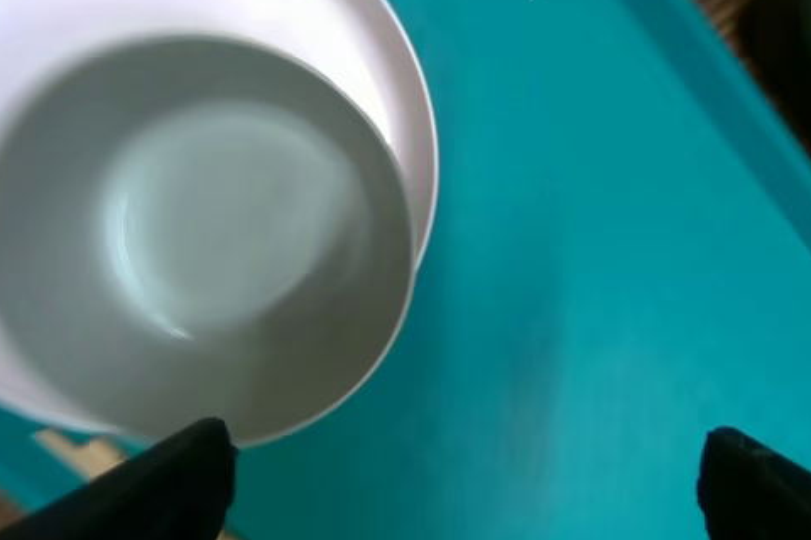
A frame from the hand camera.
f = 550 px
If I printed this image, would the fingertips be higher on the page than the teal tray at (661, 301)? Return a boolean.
false
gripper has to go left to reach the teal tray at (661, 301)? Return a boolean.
false
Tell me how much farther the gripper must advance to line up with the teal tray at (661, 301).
around 13.4 centimeters
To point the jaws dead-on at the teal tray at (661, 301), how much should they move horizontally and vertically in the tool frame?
right by 8.4 centimeters, then down by 5.0 centimeters
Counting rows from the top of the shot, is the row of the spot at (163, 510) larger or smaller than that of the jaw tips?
larger
